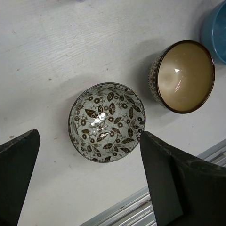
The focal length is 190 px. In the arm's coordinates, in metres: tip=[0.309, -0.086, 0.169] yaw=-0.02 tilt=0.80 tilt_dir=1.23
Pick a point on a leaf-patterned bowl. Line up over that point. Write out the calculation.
Leaf-patterned bowl: pixel (107, 122)
Where the gripper would land: (68, 117)
Error right in the image ≈ 0.072 m
Error up in the image ≈ -0.018 m
Image right, in the arm's axes = (cos(yaw), sin(yaw)) = (cos(-0.02), sin(-0.02)) = (1.000, -0.020)
Image up, in the arm's axes = (-sin(yaw), cos(yaw)) = (0.020, 1.000)
Move = error right · image right + error up · image up = 0.072 · (1.000, -0.020) + (-0.018) · (0.020, 1.000) = (0.072, -0.019) m
New position = tip + move = (0.309, -0.086) + (0.072, -0.019) = (0.381, -0.105) m
Distance to move = √(0.072² + (-0.019)²) = 0.074 m
Lined up already (within 0.02 m)? 0.074 ≥ 0.02, so no
